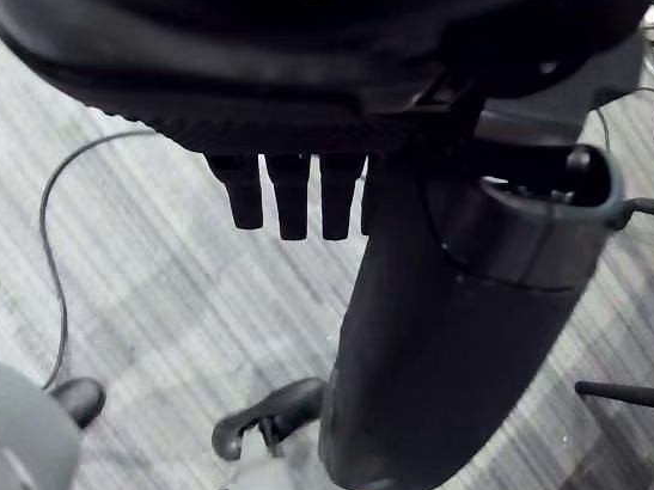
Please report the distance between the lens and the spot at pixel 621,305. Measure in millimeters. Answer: 756 millimeters
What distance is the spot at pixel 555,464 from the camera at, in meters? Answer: 0.647 meters
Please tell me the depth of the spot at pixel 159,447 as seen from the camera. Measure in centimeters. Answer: 53.5 centimeters
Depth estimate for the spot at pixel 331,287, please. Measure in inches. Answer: 24.5 inches
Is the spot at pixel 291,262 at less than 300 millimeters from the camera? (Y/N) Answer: N
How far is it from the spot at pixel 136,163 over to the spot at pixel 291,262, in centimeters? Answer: 28.1 centimeters
